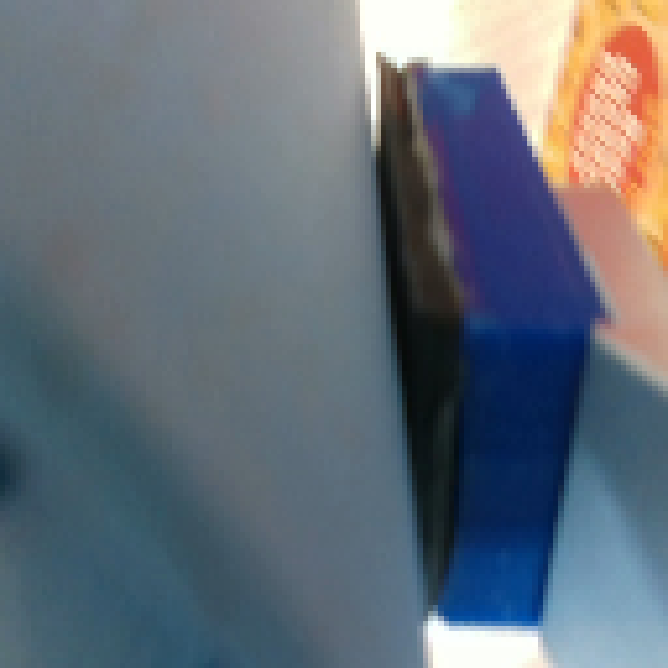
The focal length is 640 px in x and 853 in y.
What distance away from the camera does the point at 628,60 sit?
214mm

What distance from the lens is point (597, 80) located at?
22.9 centimetres

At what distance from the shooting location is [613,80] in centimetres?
22.1

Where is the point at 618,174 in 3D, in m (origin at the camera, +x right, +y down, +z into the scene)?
(0.095, -0.040, 0.218)

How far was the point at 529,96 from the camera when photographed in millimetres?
256

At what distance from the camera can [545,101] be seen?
25.7 centimetres

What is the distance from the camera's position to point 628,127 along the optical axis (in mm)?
214

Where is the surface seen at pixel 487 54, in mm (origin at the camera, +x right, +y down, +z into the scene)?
(58, -79, 246)

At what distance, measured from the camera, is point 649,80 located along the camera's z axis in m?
0.204

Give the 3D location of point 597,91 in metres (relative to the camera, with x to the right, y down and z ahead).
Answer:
(0.093, -0.064, 0.229)

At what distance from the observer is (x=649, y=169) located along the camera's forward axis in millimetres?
203

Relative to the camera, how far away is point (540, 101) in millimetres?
257
